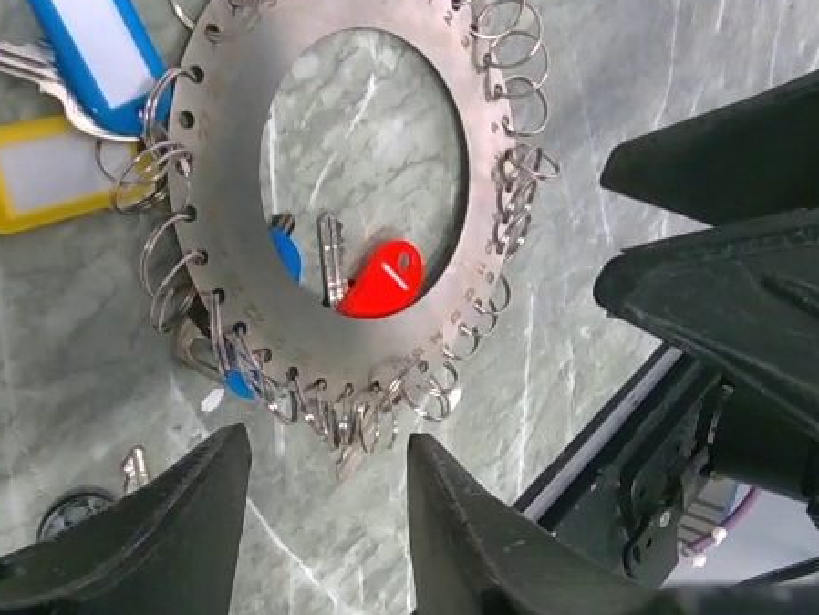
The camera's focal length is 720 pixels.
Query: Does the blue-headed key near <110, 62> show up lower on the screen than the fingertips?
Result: No.
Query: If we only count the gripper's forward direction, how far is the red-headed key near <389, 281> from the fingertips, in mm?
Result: That'd be 85 millimeters.
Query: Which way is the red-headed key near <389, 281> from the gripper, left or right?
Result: Right.
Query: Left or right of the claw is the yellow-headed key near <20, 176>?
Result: Left, no doubt.
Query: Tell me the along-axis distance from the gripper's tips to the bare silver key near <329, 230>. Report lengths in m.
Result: 0.088 meters ahead.
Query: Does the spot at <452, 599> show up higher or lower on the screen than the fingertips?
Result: In the photo, the spot at <452, 599> appears lower than the fingertips.
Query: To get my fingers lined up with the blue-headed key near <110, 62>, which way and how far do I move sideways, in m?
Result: About 0.050 meters to the left.
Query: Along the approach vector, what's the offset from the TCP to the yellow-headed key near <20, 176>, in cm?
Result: Estimated 4.9 centimeters.
